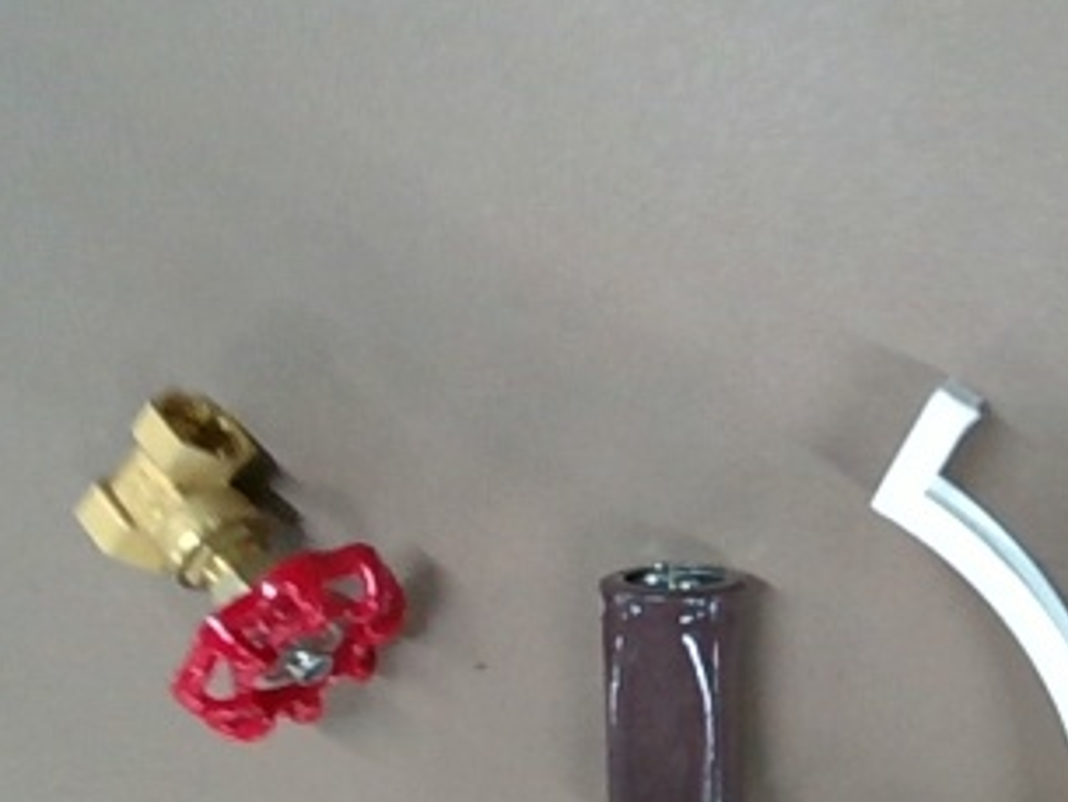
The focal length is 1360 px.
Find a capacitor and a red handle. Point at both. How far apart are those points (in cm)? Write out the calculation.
Capacitor: pixel (677, 726), depth ≈ 27.4 cm
Red handle: pixel (295, 642), depth ≈ 27.9 cm
Difference in the image plane ≈ 8.0 cm
Depth difference = 27.9 - 27.4 = 0.5 cm
Straight-line distance = √(difference in the image plane² + depth difference²) = √(8.0² + 0.5²) = 8.0 cm
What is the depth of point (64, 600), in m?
0.334
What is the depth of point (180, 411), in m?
0.305
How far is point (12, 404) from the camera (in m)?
0.330
